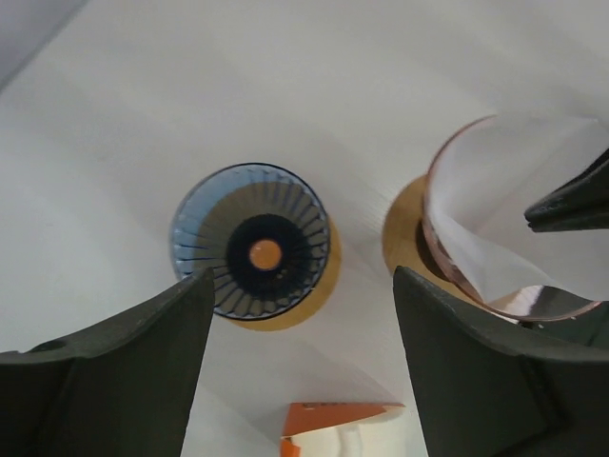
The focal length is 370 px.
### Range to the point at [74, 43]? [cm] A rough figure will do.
Approx. 50 centimetres.

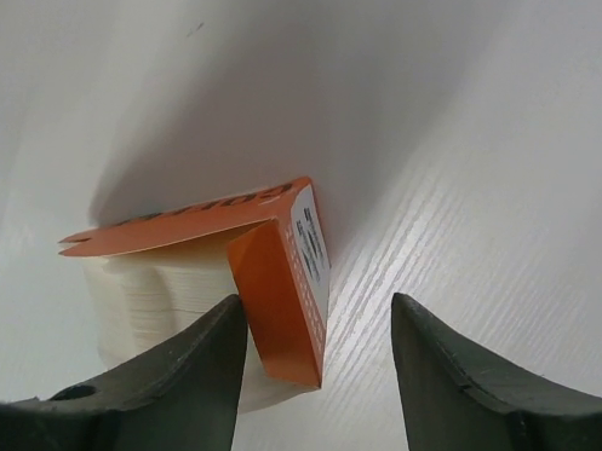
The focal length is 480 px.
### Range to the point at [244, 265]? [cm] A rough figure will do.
Approx. 14 centimetres.

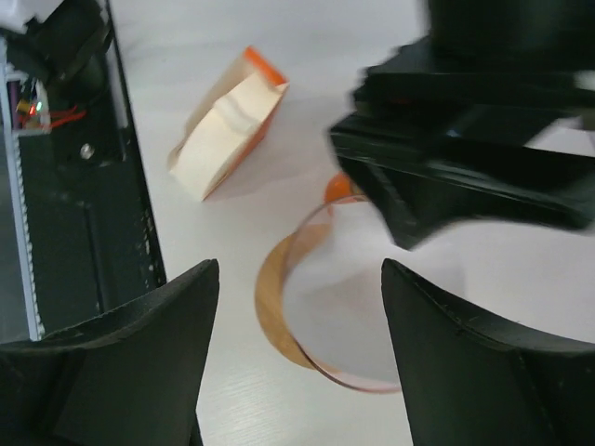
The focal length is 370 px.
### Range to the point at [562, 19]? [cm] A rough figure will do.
Approx. 10 centimetres.

